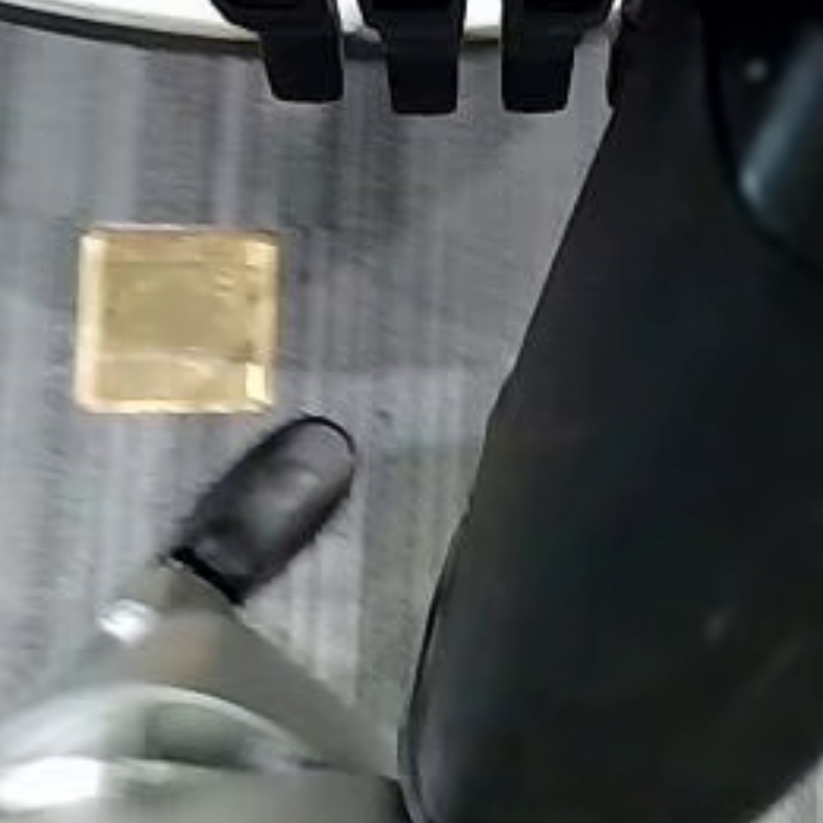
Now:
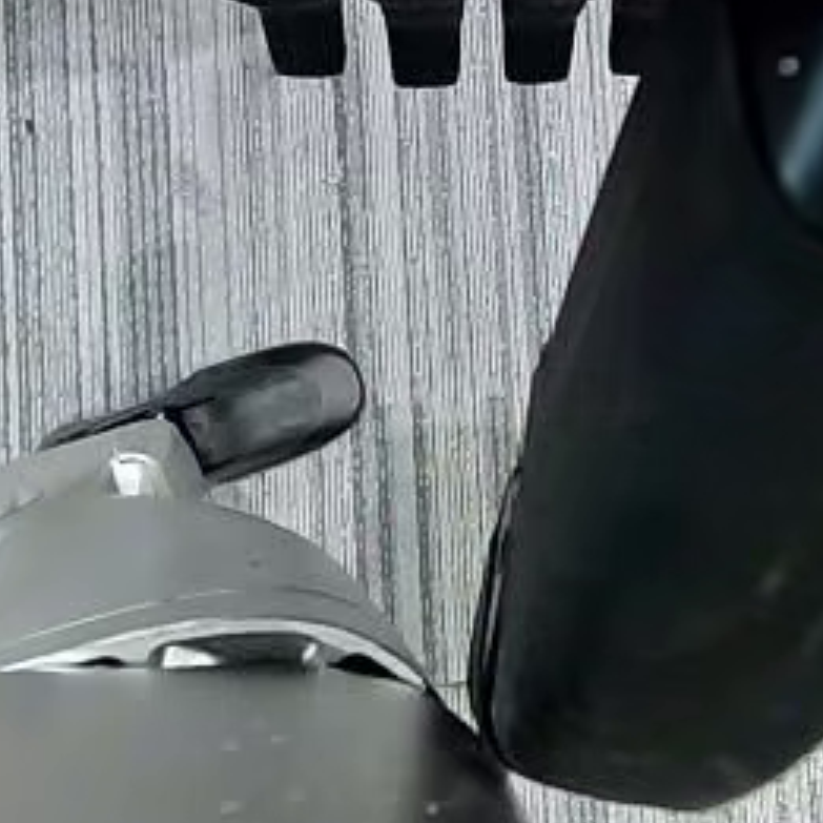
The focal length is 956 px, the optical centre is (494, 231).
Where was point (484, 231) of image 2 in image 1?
hidden
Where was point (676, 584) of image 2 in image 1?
on the gripper
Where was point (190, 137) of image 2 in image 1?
hidden
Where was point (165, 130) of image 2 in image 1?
hidden
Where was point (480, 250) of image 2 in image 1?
hidden
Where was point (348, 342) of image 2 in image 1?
hidden
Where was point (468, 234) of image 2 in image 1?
hidden
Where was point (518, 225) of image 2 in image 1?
out of view
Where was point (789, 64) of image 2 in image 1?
on the gripper
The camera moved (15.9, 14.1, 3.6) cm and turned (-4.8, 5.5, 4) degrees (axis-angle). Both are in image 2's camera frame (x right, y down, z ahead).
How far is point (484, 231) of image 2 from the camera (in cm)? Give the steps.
In image 1: hidden, so can't triangulate
Depth ≈ 62.8 cm
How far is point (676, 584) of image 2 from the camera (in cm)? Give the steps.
In image 1: it moves with the camera, so can't triangulate
Depth ≈ 6.1 cm
